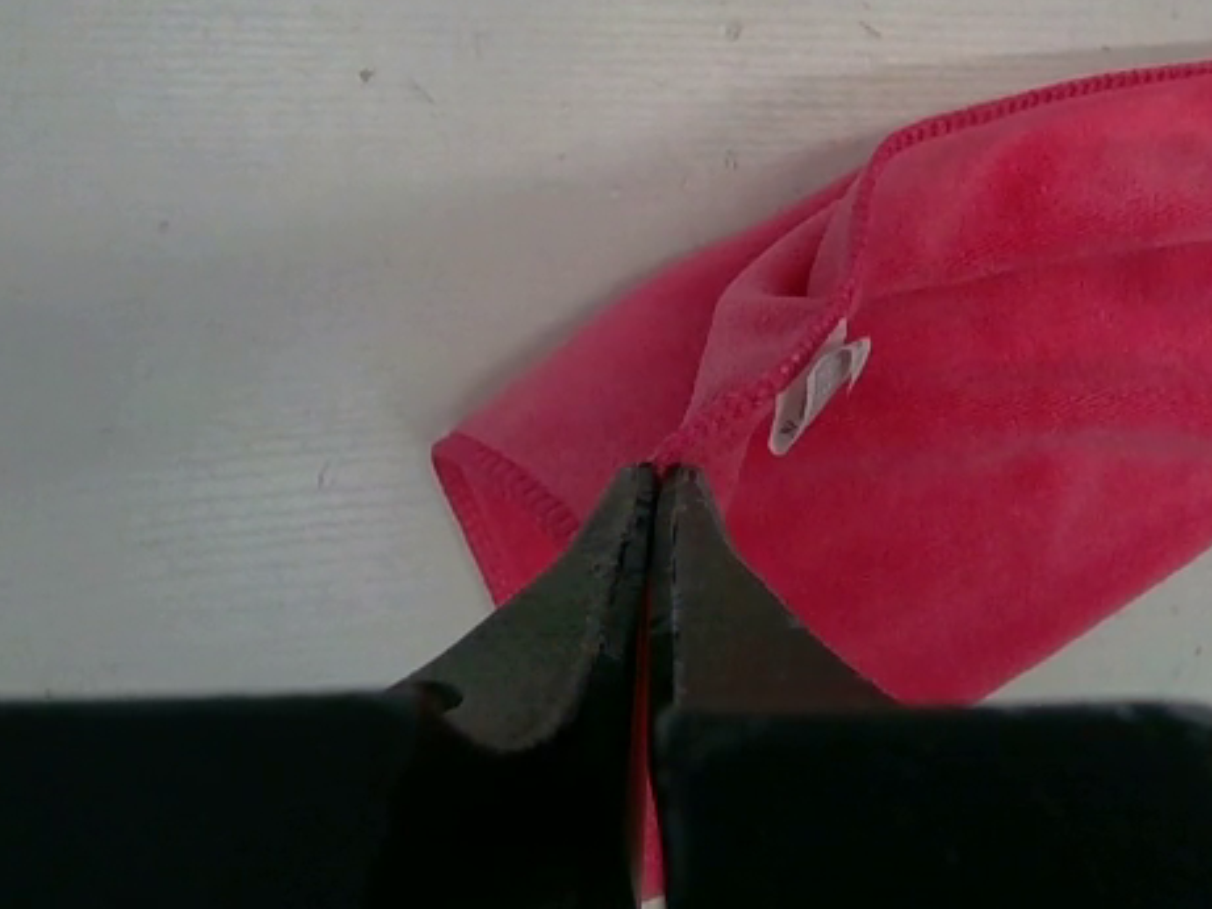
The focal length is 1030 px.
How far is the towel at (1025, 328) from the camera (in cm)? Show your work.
True size ≈ 14.2 cm
Endpoints: (931, 119), (1142, 589)
Size in the image = √((1142 - 931)² + (589 - 119)²) = 515 px
Distance from the camera = focal length · true size / size in the image = 1030 · 14.2 / 515 = 28.4 cm
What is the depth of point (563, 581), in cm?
9.9
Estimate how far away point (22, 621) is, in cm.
22.8
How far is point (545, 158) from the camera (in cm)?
23.8
